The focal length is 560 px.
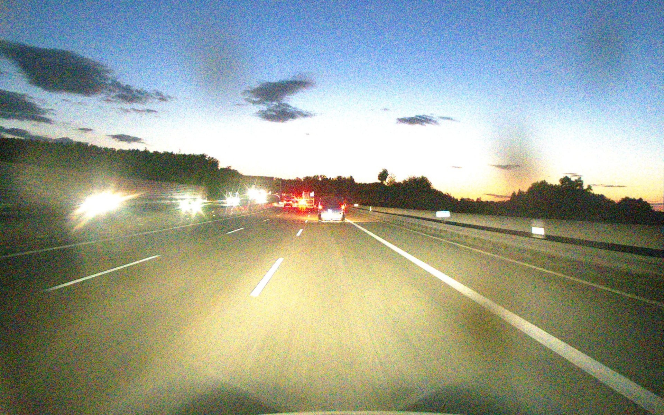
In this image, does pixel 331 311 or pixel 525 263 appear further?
pixel 525 263

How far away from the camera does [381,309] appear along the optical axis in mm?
8304

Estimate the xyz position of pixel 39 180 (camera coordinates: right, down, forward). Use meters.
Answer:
(-30.69, -2.33, 57.50)

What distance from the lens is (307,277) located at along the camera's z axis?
11.7 metres

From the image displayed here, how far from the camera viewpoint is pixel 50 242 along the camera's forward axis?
19226 mm

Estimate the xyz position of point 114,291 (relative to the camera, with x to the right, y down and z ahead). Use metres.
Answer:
(-3.79, 1.41, 9.49)

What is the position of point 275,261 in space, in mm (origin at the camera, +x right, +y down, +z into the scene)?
(-1638, 1447, 14654)

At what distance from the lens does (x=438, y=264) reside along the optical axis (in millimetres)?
14878

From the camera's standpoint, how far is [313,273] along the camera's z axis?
1248cm

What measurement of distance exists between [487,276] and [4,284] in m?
9.62

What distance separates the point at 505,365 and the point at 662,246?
8536 millimetres

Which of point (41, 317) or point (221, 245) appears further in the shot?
point (221, 245)

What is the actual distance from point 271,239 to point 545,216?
35.9 feet

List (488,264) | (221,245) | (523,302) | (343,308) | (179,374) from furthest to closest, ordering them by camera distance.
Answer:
(221,245) → (488,264) → (523,302) → (343,308) → (179,374)

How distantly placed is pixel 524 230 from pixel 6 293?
16.5 meters

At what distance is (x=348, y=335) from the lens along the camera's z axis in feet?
21.7

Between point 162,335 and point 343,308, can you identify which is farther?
point 343,308

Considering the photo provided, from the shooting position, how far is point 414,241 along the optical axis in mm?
24117

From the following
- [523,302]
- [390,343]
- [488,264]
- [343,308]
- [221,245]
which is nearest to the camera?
[390,343]

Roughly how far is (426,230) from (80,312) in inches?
1026

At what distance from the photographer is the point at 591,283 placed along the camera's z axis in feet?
37.4

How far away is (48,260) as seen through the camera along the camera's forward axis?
13.9m

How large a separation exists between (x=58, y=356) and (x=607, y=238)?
1322 centimetres
